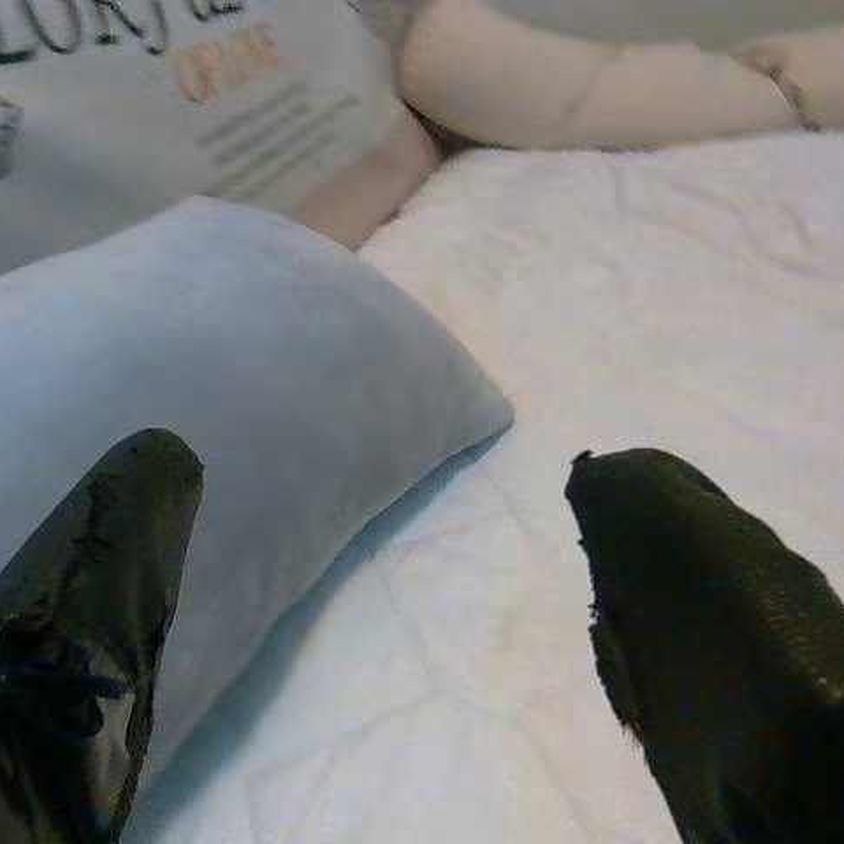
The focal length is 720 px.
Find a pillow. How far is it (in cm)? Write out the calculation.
Location: (507, 83)
Edge pixels: (403, 54), (756, 129)
Size in pixels = √((756 - 403)² + (129 - 54)²) = 361 px
Actual size ≈ 42.8 cm
Distance from the camera = focal length × actual size / size in pixels = 720 × 42.8 / 361 = 85.4 cm
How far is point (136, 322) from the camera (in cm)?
26.9
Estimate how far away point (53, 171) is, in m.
0.47
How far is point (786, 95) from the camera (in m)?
0.86
